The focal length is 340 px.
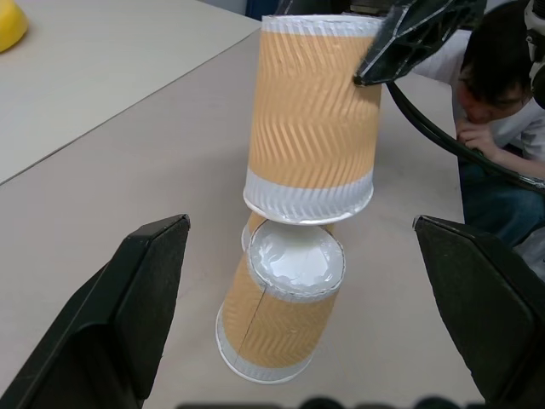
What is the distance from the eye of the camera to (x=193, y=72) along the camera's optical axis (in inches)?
18.43

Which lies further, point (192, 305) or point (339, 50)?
point (192, 305)

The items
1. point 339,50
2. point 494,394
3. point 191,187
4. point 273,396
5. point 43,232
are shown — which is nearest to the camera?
point 494,394

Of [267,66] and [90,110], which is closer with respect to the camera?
[267,66]

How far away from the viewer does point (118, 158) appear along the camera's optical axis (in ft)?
1.026

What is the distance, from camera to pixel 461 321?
0.078 meters

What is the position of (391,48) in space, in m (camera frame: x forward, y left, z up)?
(0.119, -0.043, 0.056)

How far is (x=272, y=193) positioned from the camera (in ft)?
0.498

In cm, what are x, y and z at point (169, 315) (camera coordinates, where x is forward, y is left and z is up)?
(8.5, 2.6, -2.8)

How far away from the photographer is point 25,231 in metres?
0.237

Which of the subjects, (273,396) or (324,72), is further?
(273,396)

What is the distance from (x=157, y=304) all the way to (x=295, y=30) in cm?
10.4

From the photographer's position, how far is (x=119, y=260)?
0.069 metres

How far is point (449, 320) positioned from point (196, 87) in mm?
426

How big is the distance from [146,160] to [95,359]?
0.924ft

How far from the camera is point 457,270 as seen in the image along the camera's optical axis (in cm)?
8.0

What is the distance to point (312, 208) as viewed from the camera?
0.491ft

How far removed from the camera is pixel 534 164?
82.7cm

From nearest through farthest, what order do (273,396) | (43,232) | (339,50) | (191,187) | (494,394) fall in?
(494,394) < (339,50) < (273,396) < (43,232) < (191,187)

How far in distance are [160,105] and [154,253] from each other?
35.7 cm

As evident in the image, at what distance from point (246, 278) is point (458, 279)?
104mm

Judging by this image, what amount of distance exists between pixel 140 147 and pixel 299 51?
0.813ft

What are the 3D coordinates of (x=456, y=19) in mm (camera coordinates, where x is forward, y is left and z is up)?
(127, -72, 72)
